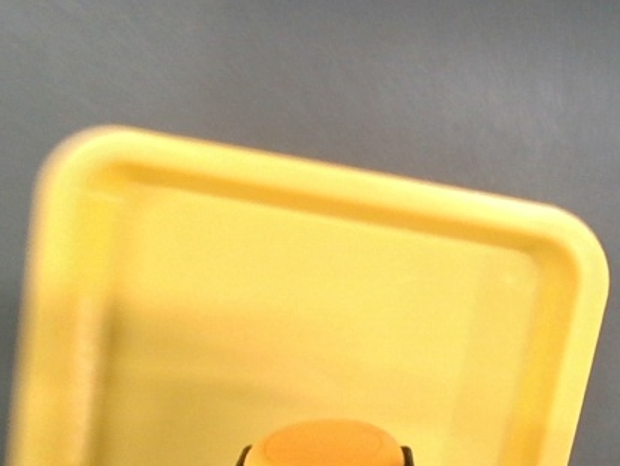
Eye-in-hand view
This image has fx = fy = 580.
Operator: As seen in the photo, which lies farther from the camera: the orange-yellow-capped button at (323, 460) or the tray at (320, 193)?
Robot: The tray
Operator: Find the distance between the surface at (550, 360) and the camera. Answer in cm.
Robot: 27.3 centimetres
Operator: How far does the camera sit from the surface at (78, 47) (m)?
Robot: 0.303 metres
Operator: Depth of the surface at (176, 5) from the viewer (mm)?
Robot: 299 millimetres
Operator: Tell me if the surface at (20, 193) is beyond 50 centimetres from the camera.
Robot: No
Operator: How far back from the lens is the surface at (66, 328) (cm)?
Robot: 28.3 centimetres
